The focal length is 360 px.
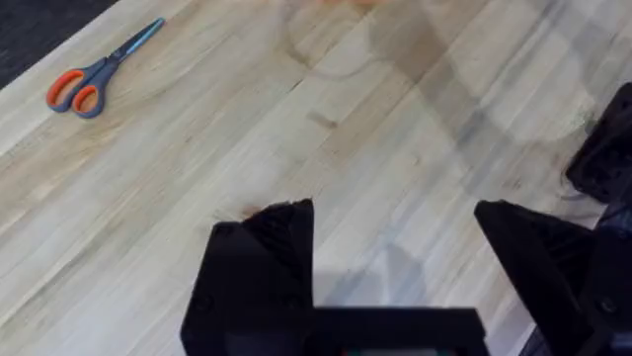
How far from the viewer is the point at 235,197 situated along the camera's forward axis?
48.5 cm

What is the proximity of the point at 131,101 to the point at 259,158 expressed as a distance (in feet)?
0.682

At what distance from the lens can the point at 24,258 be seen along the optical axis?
0.453m

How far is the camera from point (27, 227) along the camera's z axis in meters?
0.465

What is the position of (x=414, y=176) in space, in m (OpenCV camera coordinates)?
(0.141, -0.007, 0.503)

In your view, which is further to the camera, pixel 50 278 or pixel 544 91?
pixel 544 91

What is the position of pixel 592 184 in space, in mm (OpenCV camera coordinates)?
(386, 4, 497)

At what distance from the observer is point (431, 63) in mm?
559

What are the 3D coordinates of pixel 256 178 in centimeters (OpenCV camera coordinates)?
(-7.8, -0.5, 49.4)

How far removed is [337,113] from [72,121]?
14.90 inches

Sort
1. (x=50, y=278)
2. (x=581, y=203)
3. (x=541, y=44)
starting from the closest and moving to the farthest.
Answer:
1. (x=50, y=278)
2. (x=581, y=203)
3. (x=541, y=44)

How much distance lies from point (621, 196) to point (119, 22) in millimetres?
784

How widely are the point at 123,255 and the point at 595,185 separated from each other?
0.639m

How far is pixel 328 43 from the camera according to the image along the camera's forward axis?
56.5 cm

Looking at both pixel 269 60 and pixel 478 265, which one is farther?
pixel 269 60

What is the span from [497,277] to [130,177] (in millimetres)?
504

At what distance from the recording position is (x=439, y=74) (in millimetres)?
554

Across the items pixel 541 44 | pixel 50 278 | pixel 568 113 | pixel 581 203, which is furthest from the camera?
pixel 541 44

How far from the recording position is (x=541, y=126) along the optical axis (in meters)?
0.533

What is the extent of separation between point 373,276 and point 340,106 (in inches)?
9.69

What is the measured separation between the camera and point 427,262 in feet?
1.536

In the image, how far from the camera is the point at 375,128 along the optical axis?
523 mm
